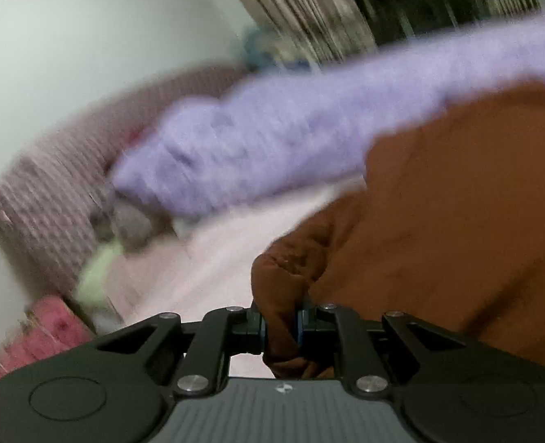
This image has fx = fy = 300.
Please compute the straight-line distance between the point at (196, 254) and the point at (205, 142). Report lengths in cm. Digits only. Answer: 37
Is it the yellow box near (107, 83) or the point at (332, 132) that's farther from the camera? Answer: Yellow box not visible.
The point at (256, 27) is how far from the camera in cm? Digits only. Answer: 233
